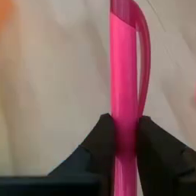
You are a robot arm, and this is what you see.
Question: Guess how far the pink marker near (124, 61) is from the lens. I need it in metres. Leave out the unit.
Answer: 0.098

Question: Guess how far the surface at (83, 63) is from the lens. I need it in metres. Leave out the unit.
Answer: 0.299

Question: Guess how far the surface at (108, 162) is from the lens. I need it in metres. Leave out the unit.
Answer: 0.067

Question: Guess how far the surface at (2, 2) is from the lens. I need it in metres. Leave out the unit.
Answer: 0.332

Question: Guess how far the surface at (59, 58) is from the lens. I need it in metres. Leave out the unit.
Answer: 0.307

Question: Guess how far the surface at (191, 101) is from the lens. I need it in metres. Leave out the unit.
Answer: 0.264

